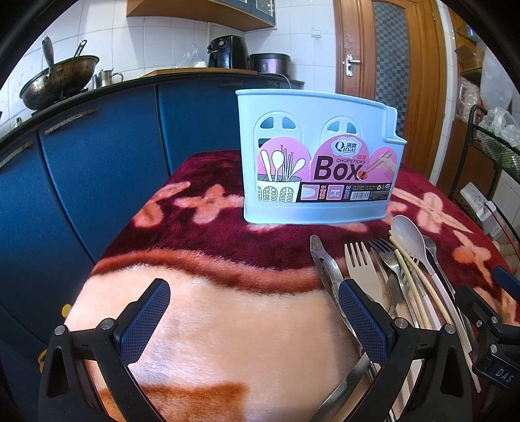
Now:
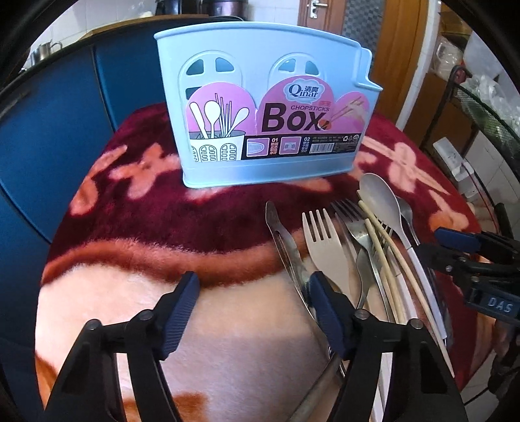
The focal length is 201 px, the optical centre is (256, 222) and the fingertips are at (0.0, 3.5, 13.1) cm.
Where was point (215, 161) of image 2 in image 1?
[275, 201]
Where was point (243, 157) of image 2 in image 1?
[298, 200]
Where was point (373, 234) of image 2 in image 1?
[402, 262]
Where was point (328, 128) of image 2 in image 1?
[364, 178]
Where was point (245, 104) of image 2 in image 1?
[303, 156]
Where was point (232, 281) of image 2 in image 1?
[286, 291]
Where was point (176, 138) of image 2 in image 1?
[245, 178]
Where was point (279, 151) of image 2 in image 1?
[326, 197]
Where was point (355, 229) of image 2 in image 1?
[387, 258]
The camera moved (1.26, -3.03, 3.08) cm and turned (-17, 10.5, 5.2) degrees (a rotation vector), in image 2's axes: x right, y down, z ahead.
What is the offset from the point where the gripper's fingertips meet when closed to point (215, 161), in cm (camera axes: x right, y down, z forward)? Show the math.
Same point in image 1: (275, 201)
Lens distortion: too large to triangulate
Depth: about 16.3 cm
Right of the camera: about -3.4 cm
Down from the camera: about -5.2 cm
Offset = (right, down, depth) - fingertips = (-3.4, -5.2, 16.3) - (0.0, 3.5, 13.1) = (-3.4, -8.7, 3.2) cm
If I closed now, would that point be between the fingertips? no
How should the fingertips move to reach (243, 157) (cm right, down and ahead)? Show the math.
Same point in image 1: (298, 200)
Lens distortion: too large to triangulate
Depth: about 16.4 cm
Right of the camera: about -1.0 cm
Down from the camera: about -5.5 cm
Offset = (right, down, depth) - fingertips = (-1.0, -5.5, 16.4) - (0.0, 3.5, 13.1) = (-1.0, -9.0, 3.3) cm
If I closed now, would that point be between the fingertips? no
